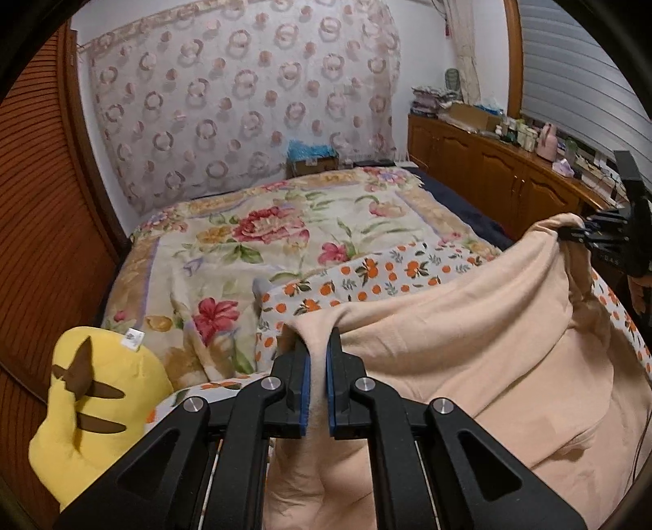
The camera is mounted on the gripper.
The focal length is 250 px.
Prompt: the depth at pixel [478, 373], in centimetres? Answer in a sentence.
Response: Pixel [478, 373] lies at roughly 13.4 cm from the camera.

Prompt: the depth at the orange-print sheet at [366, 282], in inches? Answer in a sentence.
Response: The distance from the camera to the orange-print sheet at [366, 282] is 20.2 in.

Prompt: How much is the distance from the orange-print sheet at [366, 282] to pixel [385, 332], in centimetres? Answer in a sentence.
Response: The distance from the orange-print sheet at [366, 282] to pixel [385, 332] is 38.3 cm.

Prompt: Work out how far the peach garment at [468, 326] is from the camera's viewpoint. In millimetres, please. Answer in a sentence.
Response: In this image, the depth of the peach garment at [468, 326] is roughly 142 mm.

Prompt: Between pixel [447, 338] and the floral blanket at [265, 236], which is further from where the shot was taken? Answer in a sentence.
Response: Out of the floral blanket at [265, 236] and pixel [447, 338], the one further from the camera is the floral blanket at [265, 236].

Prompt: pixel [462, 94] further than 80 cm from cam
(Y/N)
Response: Y

